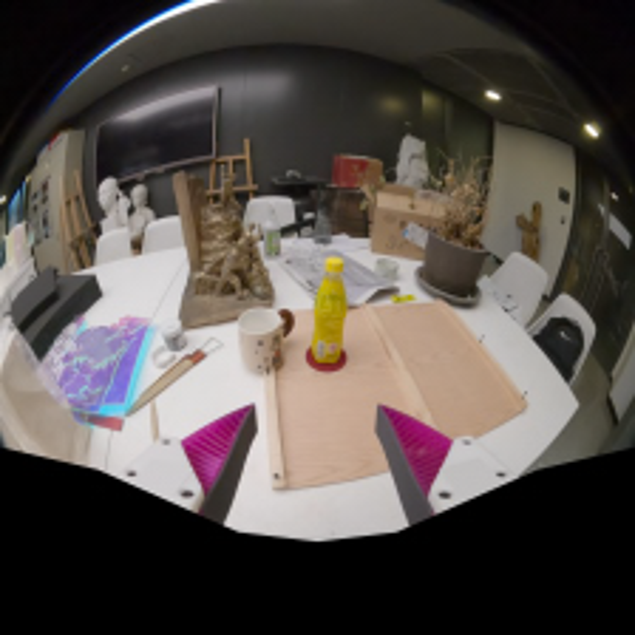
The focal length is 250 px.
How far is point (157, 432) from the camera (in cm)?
35.2
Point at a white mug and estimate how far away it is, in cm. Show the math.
Position in the image: (259, 321)
Opposite edges: (266, 310), (266, 369)
Span in the image = 369 - 310 = 59 px
True span: about 12.1 cm
Depth = focal length * true span / span in the image = 250 * 12.1 / 59 = 51.3 cm
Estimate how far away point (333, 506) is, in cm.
28.7
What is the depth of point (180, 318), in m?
0.583
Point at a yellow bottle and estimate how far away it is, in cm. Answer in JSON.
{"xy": [333, 293], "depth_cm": 42.2}
